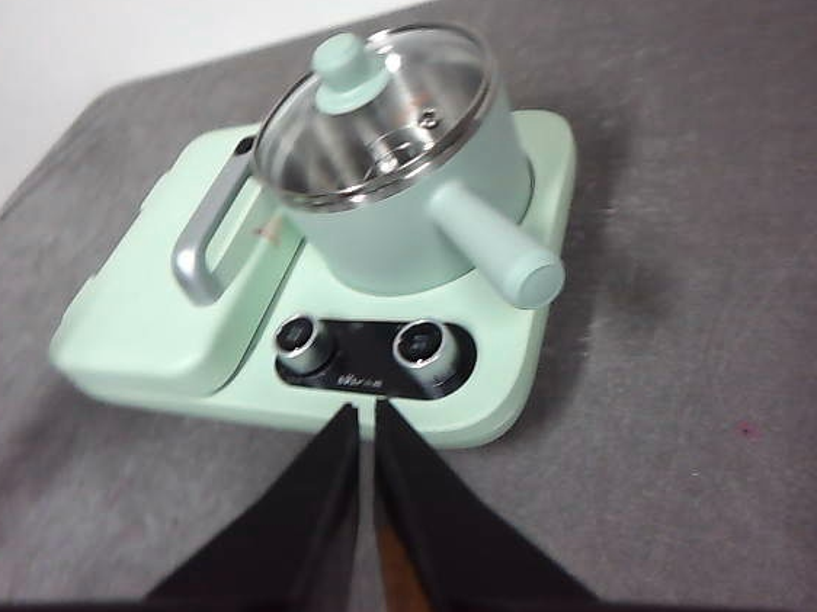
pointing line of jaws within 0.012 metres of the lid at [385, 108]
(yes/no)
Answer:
no
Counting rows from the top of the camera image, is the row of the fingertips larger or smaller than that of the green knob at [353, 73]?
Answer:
The row number is larger for the fingertips.
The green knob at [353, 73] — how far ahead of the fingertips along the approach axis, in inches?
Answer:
10.9 inches along the approach axis.
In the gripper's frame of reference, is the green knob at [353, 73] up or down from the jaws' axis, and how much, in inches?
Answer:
Move the gripper 1.6 inches up.
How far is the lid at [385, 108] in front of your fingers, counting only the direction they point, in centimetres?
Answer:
It's 27.8 centimetres.
